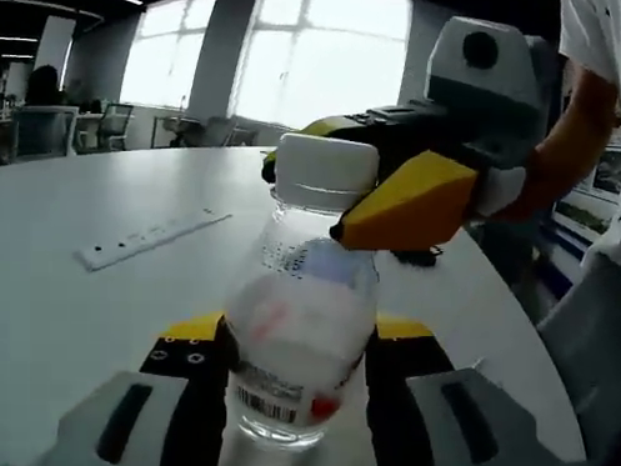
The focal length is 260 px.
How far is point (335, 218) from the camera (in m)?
0.079
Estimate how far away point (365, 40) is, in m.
2.236
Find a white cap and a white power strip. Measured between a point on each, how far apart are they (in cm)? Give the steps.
White cap: at (324, 173), depth: about 7.7 cm
White power strip: at (105, 254), depth: about 25.1 cm
Difference across the image: about 24.9 cm
Depth difference = 25.1 - 7.7 = 17.4 cm
Distance = sqrt(difference across the image^2 + depth difference^2) = sqrt(24.9^2 + 17.4^2) = 30.4 cm
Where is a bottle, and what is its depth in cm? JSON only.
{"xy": [303, 301], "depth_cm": 7.9}
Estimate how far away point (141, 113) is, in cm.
321.0
